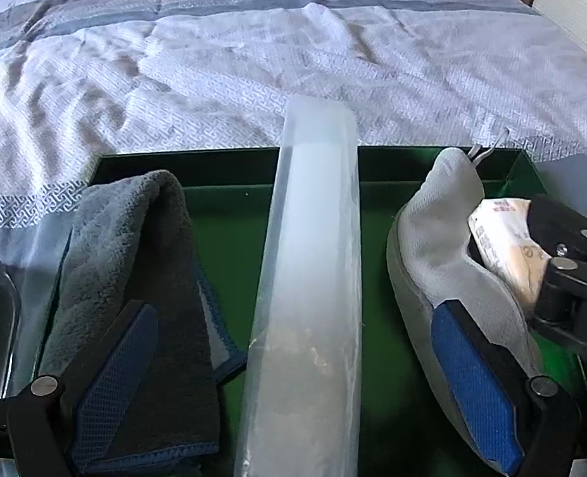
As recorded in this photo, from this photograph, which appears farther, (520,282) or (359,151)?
(359,151)

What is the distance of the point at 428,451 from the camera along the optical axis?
0.163 meters

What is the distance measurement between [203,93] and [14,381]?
0.878 feet

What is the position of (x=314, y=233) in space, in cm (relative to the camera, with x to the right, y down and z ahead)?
(1.0, -0.2, 18.2)

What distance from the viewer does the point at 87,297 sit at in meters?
0.143

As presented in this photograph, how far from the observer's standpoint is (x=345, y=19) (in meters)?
0.422

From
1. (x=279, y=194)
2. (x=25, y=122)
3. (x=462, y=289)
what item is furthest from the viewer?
(x=25, y=122)

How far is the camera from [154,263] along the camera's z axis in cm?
16.6

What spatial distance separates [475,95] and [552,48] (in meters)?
0.248

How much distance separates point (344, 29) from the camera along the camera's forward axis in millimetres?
394

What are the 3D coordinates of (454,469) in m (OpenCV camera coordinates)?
(0.078, 0.114, 0.156)

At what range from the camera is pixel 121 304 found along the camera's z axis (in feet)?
0.490

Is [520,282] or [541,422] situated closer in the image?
[541,422]

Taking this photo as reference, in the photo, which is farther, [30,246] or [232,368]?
[30,246]

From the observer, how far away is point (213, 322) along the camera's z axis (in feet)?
0.634

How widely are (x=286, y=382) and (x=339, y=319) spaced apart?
0.033 m

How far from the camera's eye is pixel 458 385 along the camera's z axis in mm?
91

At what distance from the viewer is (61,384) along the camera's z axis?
71 mm

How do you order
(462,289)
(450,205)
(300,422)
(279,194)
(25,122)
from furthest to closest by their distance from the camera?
(25,122) → (450,205) → (279,194) → (462,289) → (300,422)

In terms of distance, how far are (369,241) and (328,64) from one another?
196mm

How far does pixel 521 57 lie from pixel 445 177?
316 millimetres

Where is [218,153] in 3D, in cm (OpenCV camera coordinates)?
(-4.7, -5.2, 23.7)

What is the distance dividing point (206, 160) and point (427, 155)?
145 millimetres
